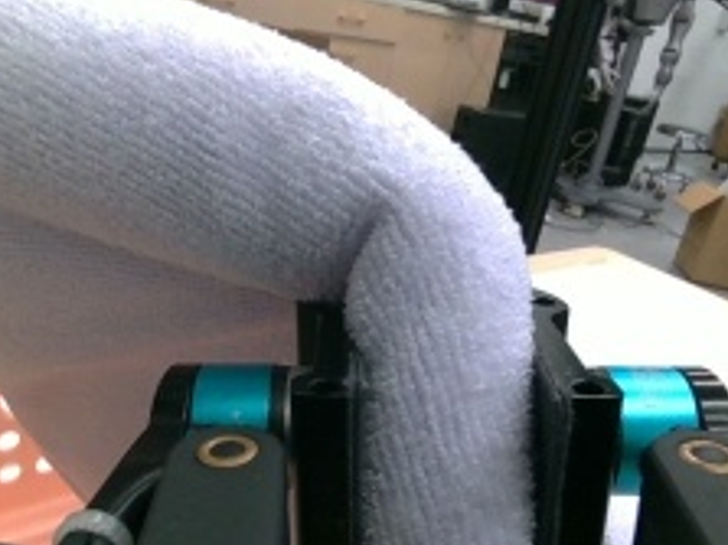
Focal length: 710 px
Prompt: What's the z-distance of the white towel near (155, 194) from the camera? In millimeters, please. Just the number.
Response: 83

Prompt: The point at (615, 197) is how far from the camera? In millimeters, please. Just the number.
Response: 3893

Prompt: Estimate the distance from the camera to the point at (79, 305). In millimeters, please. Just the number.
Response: 99

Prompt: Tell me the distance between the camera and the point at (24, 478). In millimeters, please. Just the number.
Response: 287

